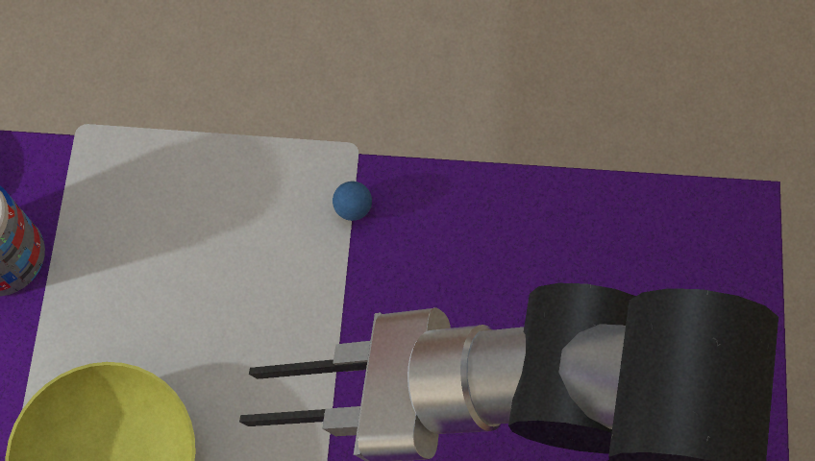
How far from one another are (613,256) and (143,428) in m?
0.49

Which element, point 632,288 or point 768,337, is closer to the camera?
point 768,337

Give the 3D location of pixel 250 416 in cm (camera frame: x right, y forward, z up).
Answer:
(-12.2, 94.7, -14.5)

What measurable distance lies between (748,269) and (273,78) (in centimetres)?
125.9

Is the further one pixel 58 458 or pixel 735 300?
pixel 58 458

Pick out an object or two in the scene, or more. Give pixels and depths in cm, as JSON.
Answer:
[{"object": "ball", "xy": [352, 201], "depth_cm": 120.4}]

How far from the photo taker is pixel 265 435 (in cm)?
116.4

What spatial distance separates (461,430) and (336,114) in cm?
145.9

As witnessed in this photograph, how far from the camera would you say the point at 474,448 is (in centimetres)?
115.9

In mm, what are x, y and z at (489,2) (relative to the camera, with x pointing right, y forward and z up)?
(158, 2332, 438)

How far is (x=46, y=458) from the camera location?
1.14m

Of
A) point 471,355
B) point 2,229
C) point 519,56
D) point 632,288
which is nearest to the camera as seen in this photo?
point 471,355

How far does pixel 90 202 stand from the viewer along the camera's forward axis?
1.25m

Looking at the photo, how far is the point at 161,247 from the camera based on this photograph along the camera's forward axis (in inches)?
48.42

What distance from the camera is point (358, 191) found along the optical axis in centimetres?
120.7

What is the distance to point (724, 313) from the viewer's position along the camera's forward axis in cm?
66.4

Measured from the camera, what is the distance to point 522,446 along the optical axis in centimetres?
115.9

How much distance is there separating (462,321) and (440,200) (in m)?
0.13
